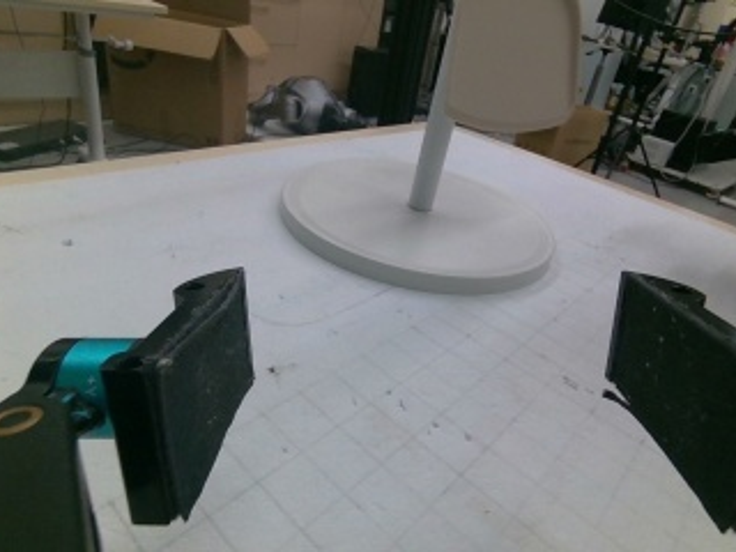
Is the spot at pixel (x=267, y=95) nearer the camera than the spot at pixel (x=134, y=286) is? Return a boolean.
False
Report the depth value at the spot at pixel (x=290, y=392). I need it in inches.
8.5 inches
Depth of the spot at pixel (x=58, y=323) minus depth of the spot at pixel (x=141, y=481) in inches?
6.4 inches
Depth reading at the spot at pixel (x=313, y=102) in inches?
100.1 inches
